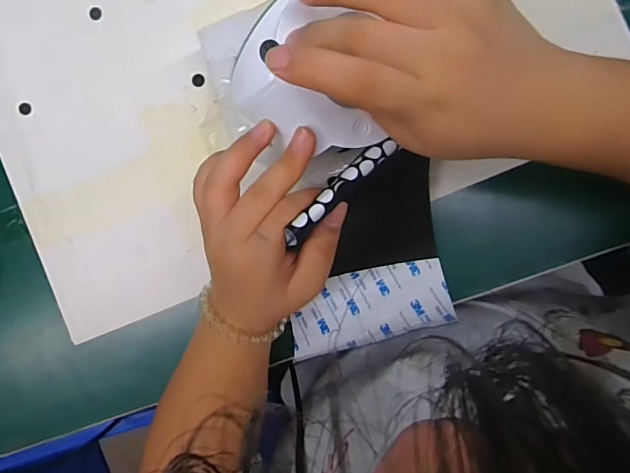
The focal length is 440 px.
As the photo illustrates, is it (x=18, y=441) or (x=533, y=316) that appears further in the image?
(x=18, y=441)

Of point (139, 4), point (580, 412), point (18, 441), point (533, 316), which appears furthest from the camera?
point (18, 441)

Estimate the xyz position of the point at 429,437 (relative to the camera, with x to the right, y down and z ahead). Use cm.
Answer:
(7.1, 12.4, 27.2)

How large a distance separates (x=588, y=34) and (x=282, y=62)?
26.4 cm

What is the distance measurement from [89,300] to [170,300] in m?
0.074

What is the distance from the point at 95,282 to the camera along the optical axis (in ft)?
1.239

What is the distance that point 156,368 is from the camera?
0.370m

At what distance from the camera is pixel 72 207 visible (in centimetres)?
37.9

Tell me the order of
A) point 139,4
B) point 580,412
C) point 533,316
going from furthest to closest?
1. point 139,4
2. point 533,316
3. point 580,412

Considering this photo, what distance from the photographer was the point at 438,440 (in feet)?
0.882

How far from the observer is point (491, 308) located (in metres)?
0.338

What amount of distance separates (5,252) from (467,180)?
40.0cm

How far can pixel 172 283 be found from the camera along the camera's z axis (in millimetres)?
367

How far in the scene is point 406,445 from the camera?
275mm

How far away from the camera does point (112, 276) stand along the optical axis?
376mm

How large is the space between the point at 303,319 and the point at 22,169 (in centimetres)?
27.5

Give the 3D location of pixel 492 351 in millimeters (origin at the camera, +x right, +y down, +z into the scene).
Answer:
(118, 76, 292)

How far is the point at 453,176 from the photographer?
332 mm

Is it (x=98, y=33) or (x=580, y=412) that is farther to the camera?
(x=98, y=33)

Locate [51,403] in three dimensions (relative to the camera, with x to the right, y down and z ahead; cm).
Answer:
(-23.6, 15.0, 39.7)

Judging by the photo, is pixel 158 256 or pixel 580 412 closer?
pixel 580 412

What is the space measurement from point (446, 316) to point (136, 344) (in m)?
0.254

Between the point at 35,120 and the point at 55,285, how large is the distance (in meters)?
0.143
